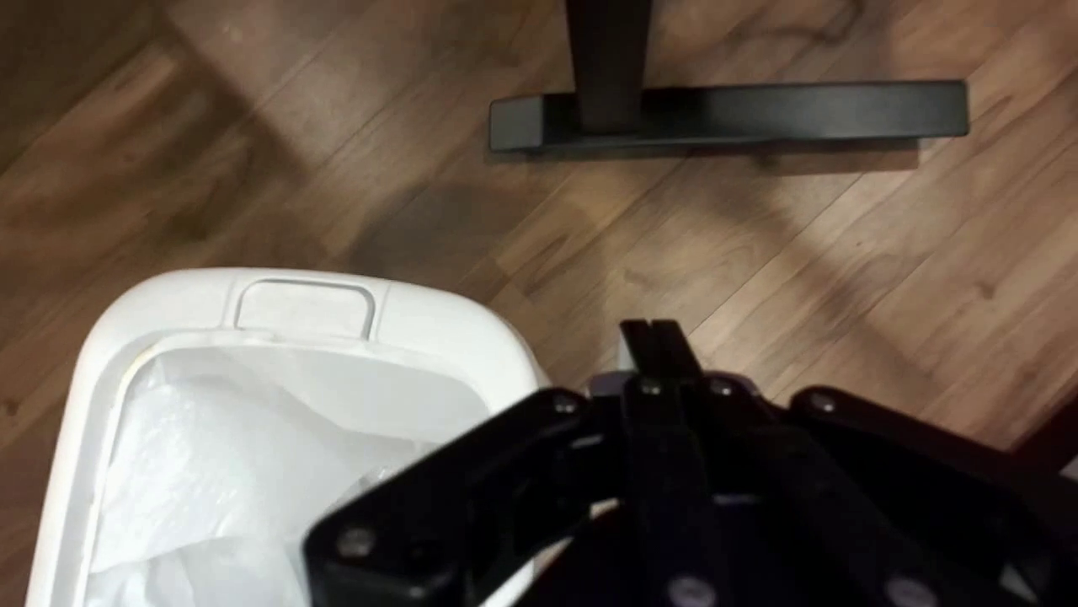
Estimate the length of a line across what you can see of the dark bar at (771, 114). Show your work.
True size: about 67.3 cm
Edges: (489, 125), (967, 107)
Size in the image = sqrt((967 - 489)^2 + (125 - 107)^2) = 478 px
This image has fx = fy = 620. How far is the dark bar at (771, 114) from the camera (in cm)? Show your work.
Depth = focal length * true size / size in the image = 620 * 67.3 / 478 = 87.3 cm
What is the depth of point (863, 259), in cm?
92.2
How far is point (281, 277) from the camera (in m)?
0.40
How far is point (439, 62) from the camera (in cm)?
102.0
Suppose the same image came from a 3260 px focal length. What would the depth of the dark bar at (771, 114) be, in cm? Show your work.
Depth = focal length * true size / size in the image = 3260 * 67.3 / 478 = 459.0 cm
